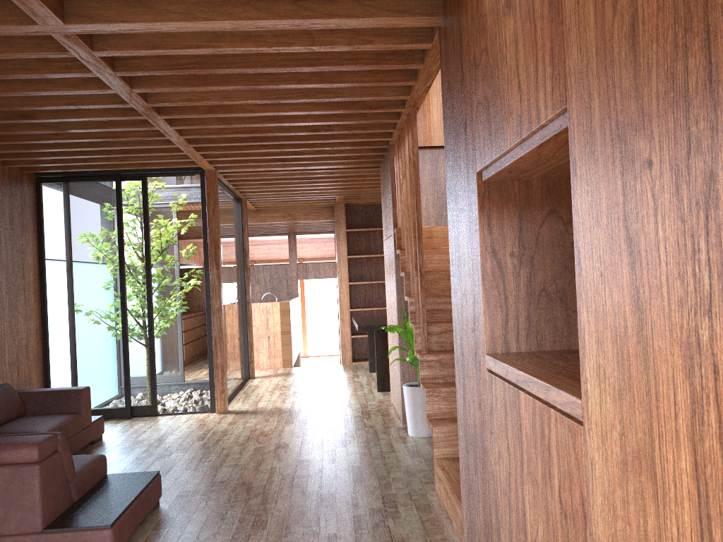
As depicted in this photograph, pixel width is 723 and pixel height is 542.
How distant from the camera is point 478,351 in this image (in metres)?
2.31

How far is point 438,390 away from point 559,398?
227cm

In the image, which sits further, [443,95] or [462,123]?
[443,95]

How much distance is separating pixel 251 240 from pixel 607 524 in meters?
10.5

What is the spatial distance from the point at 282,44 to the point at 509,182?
1360 millimetres

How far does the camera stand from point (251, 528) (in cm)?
307

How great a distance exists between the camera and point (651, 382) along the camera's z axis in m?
1.05

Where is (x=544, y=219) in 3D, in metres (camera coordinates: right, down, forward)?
(0.61, -0.19, 2.23)

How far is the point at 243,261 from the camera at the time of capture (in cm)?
793

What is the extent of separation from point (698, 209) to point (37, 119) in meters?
4.06

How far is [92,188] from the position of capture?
586 centimetres

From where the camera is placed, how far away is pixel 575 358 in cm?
200

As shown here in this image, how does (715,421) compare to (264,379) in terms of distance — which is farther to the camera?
(264,379)

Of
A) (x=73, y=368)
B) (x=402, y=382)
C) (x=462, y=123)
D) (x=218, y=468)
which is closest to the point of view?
(x=462, y=123)

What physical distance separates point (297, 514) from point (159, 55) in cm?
244

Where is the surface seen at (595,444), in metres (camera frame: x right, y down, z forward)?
(0.46, 0.35, 1.29)

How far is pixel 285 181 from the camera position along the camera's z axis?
22.1 feet

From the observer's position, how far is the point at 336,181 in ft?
23.1

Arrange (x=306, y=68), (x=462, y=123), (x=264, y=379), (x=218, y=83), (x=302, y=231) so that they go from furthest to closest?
1. (x=302, y=231)
2. (x=264, y=379)
3. (x=218, y=83)
4. (x=306, y=68)
5. (x=462, y=123)

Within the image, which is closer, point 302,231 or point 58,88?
point 58,88

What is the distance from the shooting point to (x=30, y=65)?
311cm

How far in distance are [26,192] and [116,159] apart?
101cm

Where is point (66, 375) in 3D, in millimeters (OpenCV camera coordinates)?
(-2837, 935, 5822)
